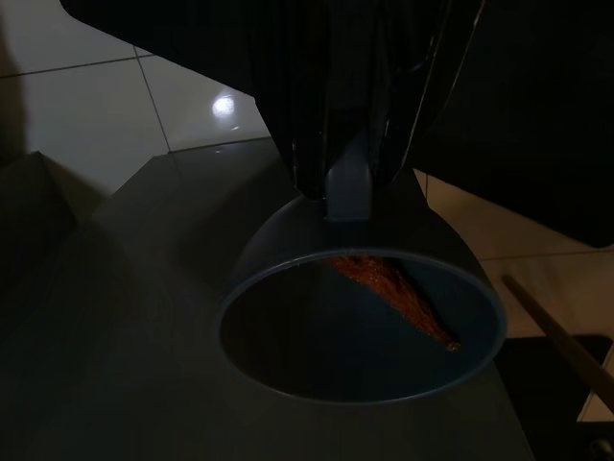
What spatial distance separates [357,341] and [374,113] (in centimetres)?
12.1

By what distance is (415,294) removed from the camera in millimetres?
139

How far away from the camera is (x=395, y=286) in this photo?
0.448 ft

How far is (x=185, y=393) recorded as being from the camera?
0.934 ft

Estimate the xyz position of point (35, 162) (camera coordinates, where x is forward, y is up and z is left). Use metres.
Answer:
(0.829, 0.163, 0.592)

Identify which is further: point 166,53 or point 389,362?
point 166,53

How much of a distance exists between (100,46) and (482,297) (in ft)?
2.70

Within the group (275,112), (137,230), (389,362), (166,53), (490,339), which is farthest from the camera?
(166,53)

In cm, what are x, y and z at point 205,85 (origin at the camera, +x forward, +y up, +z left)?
(74.3, 29.6, 19.3)

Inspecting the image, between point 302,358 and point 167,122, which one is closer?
point 302,358

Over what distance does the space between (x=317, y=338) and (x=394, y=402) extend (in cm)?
4.2

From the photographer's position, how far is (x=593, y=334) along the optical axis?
1060 mm

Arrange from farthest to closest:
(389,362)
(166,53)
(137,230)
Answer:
(166,53), (137,230), (389,362)

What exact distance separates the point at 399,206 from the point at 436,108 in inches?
1.26

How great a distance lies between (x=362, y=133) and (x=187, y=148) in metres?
0.80

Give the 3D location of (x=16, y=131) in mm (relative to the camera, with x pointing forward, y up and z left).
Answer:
(812, 228, 619)

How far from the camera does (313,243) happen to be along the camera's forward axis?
86mm

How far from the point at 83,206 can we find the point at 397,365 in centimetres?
95.1

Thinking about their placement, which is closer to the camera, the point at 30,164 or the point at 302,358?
the point at 302,358

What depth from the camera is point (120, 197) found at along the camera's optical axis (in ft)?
2.17

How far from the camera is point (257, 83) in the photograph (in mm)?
70

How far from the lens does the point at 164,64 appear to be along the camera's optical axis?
0.72 meters

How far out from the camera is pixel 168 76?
73.5 centimetres
